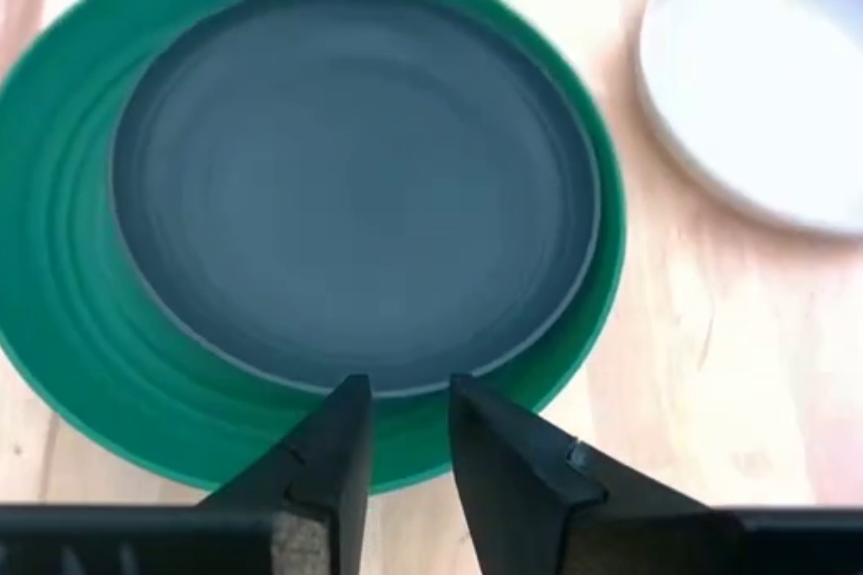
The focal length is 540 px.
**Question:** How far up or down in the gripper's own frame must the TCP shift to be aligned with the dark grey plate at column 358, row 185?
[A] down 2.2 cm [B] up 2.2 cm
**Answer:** [B] up 2.2 cm

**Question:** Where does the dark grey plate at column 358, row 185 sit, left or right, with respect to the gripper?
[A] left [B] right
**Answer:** [A] left

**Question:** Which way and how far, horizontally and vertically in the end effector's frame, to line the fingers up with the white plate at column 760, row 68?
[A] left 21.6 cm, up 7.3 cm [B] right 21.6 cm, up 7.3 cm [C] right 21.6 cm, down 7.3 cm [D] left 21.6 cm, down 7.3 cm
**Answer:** [B] right 21.6 cm, up 7.3 cm

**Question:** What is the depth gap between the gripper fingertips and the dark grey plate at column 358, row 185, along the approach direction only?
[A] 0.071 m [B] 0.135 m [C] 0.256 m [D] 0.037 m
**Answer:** [B] 0.135 m

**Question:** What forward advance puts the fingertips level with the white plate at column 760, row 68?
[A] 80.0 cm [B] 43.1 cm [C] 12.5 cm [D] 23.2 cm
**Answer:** [D] 23.2 cm

